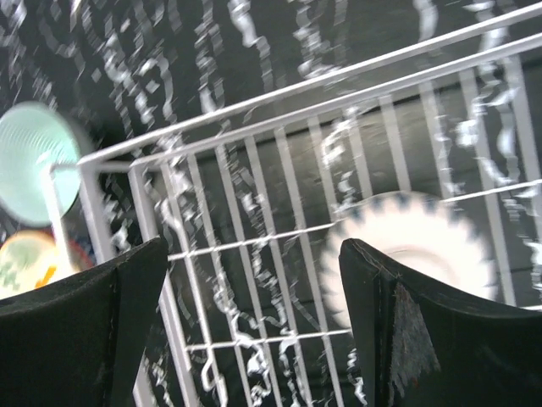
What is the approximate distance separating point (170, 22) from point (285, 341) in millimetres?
326

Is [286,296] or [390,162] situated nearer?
[390,162]

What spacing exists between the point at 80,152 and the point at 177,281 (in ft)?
0.51

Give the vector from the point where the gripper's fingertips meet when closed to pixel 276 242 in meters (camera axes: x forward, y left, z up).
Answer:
(0.164, -0.013, -0.017)

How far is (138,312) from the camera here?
114 mm

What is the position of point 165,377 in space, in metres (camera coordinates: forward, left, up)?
(0.366, 0.117, -0.189)

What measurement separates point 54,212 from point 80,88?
0.692 feet

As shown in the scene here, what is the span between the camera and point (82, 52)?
0.35 meters

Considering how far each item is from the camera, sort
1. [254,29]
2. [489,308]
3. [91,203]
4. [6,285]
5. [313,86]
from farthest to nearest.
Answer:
[6,285], [254,29], [91,203], [313,86], [489,308]

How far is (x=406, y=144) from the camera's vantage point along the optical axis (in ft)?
0.90

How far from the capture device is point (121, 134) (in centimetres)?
34.6

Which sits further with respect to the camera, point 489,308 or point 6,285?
point 6,285

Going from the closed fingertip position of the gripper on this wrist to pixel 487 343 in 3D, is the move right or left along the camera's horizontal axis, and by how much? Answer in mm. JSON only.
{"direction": "right", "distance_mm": 43}

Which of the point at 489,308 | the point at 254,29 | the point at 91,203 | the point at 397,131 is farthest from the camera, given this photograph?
the point at 254,29

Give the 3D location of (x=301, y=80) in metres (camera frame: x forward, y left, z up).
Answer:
(0.290, -0.026, 0.110)

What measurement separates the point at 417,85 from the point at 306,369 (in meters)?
0.27

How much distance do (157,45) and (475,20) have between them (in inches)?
10.87

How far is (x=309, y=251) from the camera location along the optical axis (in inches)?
12.03

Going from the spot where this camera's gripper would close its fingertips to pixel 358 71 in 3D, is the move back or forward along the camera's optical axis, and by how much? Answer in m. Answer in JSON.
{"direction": "forward", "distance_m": 0.037}

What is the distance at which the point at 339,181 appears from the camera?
0.29m

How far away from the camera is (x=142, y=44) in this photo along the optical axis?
327 mm

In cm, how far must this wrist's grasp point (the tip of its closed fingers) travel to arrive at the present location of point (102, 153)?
14.1

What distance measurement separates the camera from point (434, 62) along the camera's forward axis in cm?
26.0

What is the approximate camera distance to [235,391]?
34.4 cm

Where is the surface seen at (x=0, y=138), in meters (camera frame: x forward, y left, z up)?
(0.319, 0.263, 0.066)

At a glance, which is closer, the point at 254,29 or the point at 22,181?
the point at 254,29

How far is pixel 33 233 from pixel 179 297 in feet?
0.48
